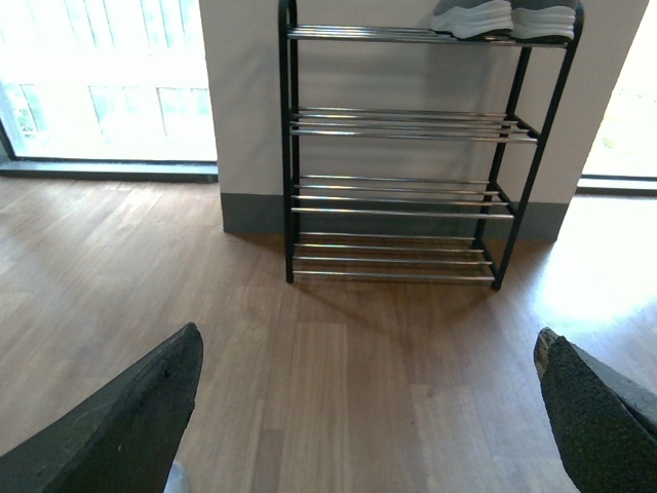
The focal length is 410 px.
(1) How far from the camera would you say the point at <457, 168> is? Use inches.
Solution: 42.0 in
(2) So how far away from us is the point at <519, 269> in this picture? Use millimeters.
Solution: 997 mm
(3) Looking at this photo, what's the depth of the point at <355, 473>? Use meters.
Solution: 0.580 m
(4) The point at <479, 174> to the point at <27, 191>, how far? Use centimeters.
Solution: 148.4 cm
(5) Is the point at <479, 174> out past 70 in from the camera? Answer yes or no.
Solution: no
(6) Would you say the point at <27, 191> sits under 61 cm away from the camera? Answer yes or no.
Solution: no
